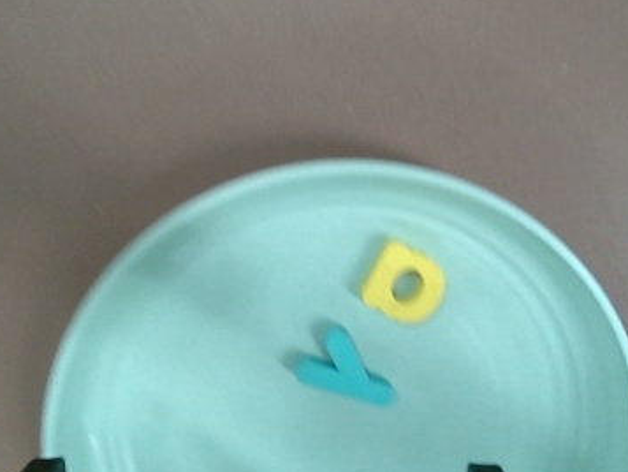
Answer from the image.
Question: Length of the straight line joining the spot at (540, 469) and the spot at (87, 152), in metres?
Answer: 0.194 m.

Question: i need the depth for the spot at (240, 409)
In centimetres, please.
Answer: 24.1 cm.

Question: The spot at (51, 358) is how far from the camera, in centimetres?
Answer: 24.3 cm.

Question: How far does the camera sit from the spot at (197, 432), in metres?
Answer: 0.242 m.

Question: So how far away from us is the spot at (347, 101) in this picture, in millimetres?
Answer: 227 mm.

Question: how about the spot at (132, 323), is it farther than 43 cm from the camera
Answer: Nope.

